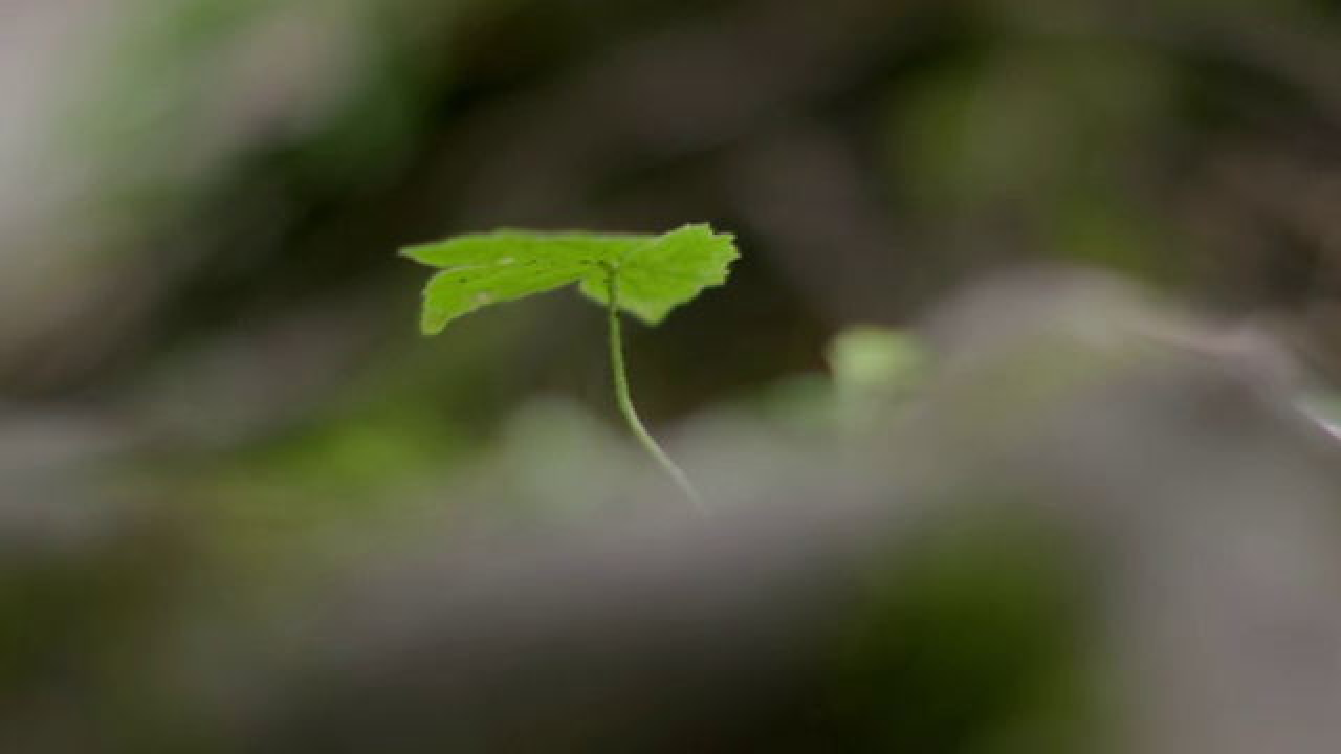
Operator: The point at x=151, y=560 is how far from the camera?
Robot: ~6.9 in
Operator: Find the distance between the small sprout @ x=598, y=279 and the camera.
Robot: ~7.8 in
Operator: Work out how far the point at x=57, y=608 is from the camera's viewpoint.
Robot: ~6.8 in
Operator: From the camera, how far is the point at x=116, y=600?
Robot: ~6.8 in
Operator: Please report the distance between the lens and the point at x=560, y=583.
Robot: ~6.8 in
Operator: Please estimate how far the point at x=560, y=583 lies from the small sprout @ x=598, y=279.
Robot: ~1.4 in
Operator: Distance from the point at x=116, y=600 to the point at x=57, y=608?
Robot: ~0.2 in
